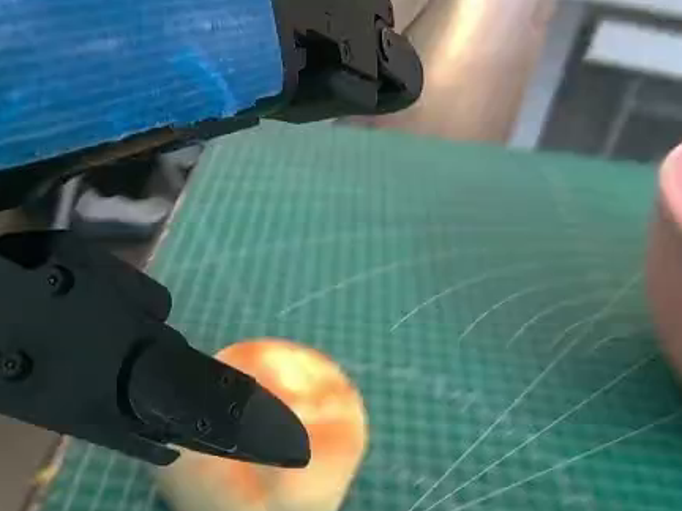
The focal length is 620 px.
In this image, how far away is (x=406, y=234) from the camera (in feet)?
1.289

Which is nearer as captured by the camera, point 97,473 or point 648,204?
point 97,473

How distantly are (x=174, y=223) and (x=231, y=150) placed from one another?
0.332 ft

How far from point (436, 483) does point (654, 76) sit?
1032 mm

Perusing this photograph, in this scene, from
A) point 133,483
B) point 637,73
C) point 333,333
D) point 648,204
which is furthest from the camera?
point 637,73

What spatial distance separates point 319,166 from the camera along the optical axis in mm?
446

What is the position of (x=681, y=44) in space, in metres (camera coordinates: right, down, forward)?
(0.526, -0.326, 1.003)

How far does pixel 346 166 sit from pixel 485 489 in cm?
26.2

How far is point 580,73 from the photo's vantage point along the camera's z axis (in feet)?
3.599

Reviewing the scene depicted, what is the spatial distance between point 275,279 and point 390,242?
0.082 m

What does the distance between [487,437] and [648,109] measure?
1.016 metres

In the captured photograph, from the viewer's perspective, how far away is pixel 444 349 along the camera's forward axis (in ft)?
1.032

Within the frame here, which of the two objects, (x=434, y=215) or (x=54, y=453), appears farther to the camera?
(x=434, y=215)

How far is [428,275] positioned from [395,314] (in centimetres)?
4.3

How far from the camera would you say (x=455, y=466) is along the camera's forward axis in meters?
0.258

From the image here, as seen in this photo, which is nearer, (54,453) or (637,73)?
(54,453)

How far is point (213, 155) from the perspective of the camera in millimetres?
437

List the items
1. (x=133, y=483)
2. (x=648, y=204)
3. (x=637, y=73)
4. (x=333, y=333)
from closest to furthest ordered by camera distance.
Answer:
1. (x=133, y=483)
2. (x=333, y=333)
3. (x=648, y=204)
4. (x=637, y=73)

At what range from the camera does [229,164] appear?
43.0cm

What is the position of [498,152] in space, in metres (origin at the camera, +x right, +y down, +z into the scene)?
(0.124, -0.082, 0.505)

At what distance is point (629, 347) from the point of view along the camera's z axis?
1.103 ft

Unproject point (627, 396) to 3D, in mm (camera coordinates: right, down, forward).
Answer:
(138, 69, 306)

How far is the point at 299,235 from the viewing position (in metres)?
0.374
